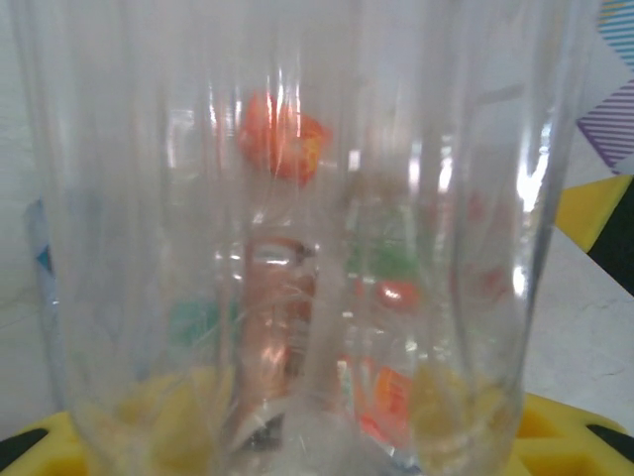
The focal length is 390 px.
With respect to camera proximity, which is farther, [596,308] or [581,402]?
[596,308]

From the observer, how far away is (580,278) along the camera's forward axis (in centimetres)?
43.4

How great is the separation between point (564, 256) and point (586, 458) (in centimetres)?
46.0

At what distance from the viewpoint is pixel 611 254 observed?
15.5cm

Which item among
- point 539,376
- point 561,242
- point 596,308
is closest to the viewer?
point 539,376

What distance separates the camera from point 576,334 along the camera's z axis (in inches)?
15.59

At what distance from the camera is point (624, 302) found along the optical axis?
43.9cm

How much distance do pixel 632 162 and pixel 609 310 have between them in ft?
0.89

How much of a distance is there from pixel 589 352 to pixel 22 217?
0.52 metres

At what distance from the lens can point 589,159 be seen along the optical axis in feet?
1.78

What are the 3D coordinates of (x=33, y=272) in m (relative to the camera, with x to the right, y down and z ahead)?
(-0.195, 0.023, 0.270)

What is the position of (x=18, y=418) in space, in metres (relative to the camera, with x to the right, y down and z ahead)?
(-0.177, 0.109, 0.233)

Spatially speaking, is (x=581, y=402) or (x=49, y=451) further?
(x=581, y=402)

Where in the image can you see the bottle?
(297,248)

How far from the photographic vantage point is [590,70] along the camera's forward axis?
0.58 metres

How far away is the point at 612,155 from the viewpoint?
1.901 feet

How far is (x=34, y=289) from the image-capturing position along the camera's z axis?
26.6 cm
